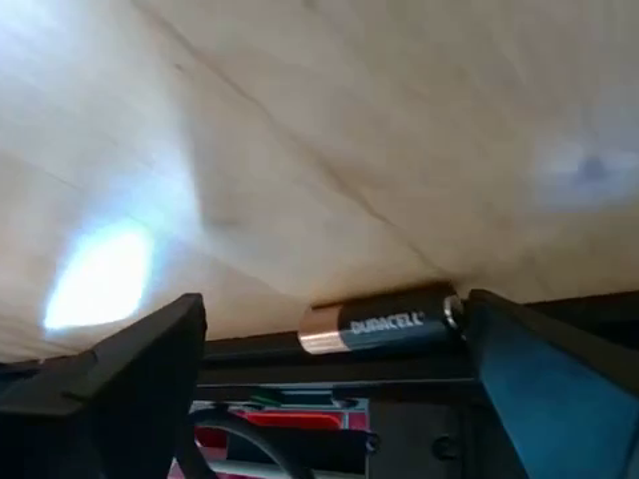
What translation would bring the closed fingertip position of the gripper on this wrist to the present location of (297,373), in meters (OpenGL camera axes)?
(-0.014, -0.031, -0.050)

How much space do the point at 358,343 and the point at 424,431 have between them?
3.0 cm

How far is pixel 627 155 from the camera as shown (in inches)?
2.57

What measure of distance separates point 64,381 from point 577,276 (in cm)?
10.6

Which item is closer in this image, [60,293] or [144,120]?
[144,120]

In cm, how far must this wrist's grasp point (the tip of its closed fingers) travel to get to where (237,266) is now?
3.0

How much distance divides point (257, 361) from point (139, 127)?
127 millimetres

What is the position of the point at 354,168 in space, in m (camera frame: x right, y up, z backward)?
(0.006, 0.012, -0.073)

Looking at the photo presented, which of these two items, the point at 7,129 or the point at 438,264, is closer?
the point at 7,129

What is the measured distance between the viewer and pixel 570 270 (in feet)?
0.329

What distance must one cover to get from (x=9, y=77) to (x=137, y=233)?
4.8cm

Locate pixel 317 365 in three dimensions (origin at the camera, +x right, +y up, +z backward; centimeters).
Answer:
(-0.1, -4.5, -15.6)

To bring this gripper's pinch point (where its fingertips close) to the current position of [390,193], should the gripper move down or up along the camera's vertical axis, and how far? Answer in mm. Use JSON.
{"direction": "up", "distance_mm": 27}

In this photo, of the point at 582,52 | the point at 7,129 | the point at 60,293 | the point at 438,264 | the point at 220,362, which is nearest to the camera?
the point at 582,52

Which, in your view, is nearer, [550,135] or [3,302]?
[550,135]

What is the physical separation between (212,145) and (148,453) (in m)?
0.054

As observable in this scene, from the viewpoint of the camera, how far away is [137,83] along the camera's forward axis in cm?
5.9

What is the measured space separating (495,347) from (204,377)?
0.446ft

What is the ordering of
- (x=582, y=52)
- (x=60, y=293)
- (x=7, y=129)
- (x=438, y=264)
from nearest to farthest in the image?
1. (x=582, y=52)
2. (x=7, y=129)
3. (x=438, y=264)
4. (x=60, y=293)

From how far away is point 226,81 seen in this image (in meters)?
0.058

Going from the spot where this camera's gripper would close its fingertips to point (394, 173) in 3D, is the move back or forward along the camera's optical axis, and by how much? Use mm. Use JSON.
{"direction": "back", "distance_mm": 36}

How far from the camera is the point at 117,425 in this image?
62mm

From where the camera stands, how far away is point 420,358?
133mm

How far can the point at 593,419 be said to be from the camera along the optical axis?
0.232 ft

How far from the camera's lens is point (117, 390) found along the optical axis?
0.204 ft

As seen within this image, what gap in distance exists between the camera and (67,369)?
0.063 metres

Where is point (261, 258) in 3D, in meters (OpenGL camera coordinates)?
(-0.015, -0.005, -0.109)
